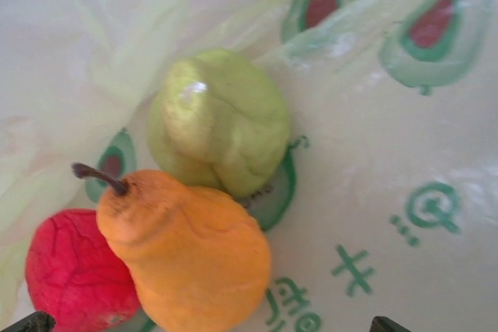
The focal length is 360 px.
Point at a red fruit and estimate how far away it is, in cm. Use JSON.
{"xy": [79, 282], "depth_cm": 16.8}
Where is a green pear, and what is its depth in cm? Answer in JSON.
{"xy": [210, 128], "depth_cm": 13.6}
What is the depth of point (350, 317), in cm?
16.1
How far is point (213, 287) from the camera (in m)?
0.140
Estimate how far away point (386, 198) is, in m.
0.170
